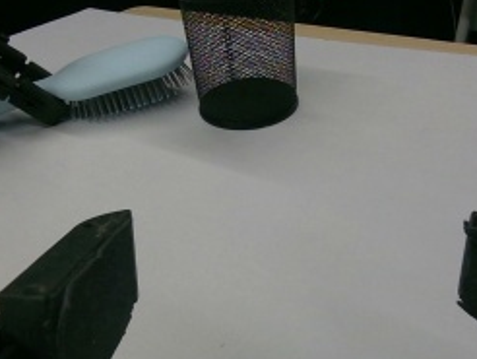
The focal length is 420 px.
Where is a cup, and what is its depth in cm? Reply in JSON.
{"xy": [237, 8], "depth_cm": 26.7}
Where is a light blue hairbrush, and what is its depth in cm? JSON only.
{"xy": [123, 78], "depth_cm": 33.9}
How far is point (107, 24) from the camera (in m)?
0.565
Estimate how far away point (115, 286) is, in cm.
8.3
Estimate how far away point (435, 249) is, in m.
0.219
